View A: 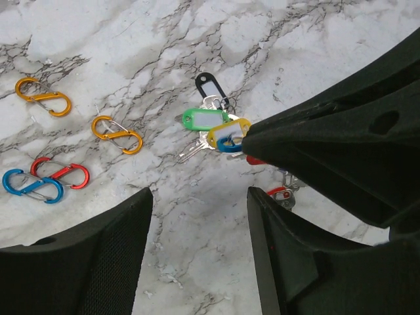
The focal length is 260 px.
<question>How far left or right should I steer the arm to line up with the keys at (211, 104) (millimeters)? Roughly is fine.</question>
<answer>right by 8 mm</answer>
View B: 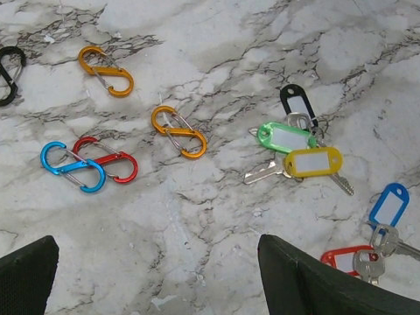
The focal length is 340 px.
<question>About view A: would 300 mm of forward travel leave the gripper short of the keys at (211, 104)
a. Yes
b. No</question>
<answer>b</answer>
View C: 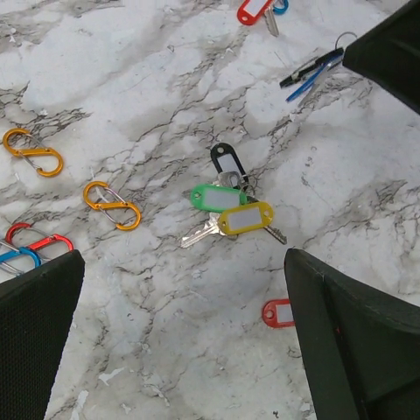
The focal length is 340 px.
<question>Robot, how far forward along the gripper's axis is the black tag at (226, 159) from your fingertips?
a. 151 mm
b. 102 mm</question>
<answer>a</answer>
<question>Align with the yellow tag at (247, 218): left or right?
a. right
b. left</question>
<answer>a</answer>
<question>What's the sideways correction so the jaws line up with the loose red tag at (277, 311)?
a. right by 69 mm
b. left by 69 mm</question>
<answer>a</answer>
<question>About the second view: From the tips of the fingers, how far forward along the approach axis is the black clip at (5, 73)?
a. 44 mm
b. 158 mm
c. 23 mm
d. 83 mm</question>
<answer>b</answer>
